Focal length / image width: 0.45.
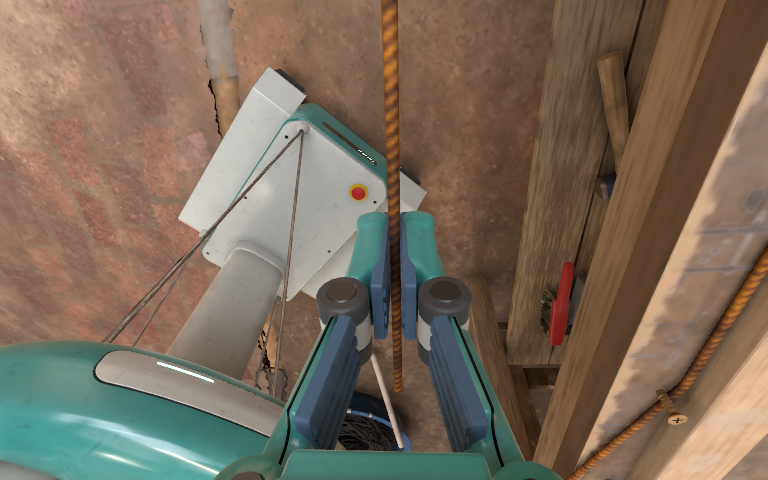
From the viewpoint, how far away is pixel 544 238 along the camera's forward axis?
2.624ft

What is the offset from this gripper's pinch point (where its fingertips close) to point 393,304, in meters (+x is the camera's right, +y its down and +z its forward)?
(0.000, 0.019, 0.009)

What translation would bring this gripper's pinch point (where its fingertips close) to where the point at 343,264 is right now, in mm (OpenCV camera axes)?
(-129, 68, 967)

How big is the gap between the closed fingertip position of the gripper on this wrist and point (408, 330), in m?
0.031

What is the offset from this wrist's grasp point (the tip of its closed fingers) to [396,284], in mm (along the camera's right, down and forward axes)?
(0, 10, 2)

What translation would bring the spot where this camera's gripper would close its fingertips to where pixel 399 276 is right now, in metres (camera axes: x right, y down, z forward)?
(0.002, 0.007, 0.001)

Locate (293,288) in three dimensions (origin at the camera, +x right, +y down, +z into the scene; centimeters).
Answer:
(-27.2, 14.6, 108.2)

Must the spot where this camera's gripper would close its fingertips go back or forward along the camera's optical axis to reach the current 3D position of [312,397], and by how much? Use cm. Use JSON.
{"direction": "back", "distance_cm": 6.0}

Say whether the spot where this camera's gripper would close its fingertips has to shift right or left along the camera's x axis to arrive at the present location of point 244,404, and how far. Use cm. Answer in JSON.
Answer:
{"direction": "left", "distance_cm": 14.4}

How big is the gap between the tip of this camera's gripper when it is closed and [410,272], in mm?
27

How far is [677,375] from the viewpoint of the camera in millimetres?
177

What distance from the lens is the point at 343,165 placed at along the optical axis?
84.9 centimetres

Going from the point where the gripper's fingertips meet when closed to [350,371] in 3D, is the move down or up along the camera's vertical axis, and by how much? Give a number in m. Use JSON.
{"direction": "down", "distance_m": 0.029}

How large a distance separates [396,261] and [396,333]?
0.039m

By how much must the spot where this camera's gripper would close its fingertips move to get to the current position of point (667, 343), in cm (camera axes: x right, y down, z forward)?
(12.5, 4.1, 2.8)

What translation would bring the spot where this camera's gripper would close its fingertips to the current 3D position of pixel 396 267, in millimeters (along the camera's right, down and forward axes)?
(0, 4, -3)

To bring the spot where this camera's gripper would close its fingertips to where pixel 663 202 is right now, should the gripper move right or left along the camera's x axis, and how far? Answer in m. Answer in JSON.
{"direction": "right", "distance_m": 0.104}

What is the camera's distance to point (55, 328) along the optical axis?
1622mm
